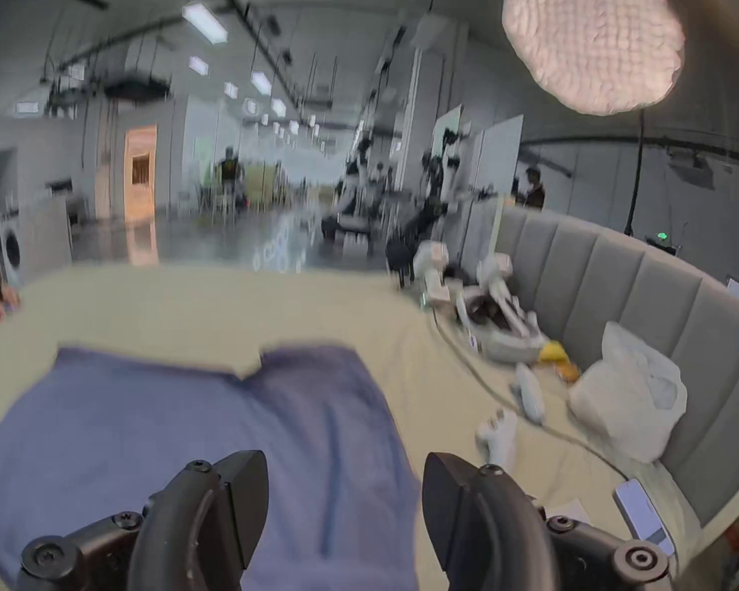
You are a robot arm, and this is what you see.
camera distance: the point at 513,183 less than the point at 149,199? Write 1 for yes and 0 for no. 1
How far from the camera would you say the point at 569,429 is? From the viewpoint of this photo, the point at 569,429 is 0.41 meters away.
I'd like to know the distance between the point at 371,129 and the point at 396,395. The point at 371,129 and the point at 396,395 are 7.36 meters apart.
the camera and the point at 371,129 less than 9 meters apart? Write 1 for yes and 0 for no. 1
How far off is the point at 396,395 from whoever took this picture? From the lens, the point at 396,395 is about 0.45 meters away.
